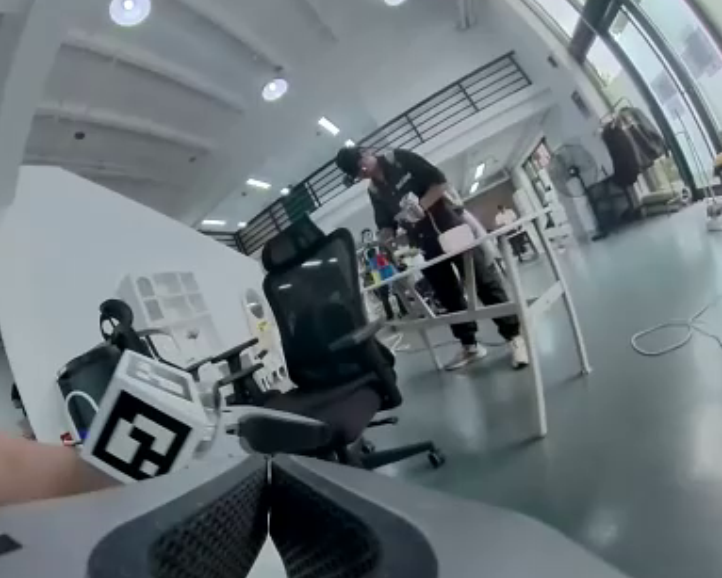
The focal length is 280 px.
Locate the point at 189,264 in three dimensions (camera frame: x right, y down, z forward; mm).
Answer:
(-2327, -385, 3427)

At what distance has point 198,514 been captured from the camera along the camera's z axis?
5.8 cm

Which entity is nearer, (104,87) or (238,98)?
(104,87)

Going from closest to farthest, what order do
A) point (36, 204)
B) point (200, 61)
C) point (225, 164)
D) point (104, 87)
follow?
point (36, 204)
point (104, 87)
point (200, 61)
point (225, 164)

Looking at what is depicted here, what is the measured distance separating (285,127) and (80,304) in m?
6.540

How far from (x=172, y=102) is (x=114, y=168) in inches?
82.32

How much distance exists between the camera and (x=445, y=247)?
119.7 cm

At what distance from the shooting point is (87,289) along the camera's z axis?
183.8cm

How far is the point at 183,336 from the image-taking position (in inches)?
105.77

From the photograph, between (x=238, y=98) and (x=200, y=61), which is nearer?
(x=200, y=61)

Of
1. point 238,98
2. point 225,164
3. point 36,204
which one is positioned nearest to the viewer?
point 36,204

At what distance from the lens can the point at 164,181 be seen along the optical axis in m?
6.177

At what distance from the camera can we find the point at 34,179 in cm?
162.2

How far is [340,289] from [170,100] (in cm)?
644.3

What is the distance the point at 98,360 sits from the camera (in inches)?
42.20

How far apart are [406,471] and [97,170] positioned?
758.5cm

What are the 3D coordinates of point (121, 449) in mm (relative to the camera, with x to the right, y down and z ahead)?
(-139, 99, 114)

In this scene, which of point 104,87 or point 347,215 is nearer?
point 104,87

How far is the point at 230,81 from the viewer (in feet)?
16.581

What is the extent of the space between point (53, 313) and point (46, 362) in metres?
0.469

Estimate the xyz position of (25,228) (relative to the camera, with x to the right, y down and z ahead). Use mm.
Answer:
(-2812, -643, 1340)

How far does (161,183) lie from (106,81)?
10.566 ft

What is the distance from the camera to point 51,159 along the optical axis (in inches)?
128.26
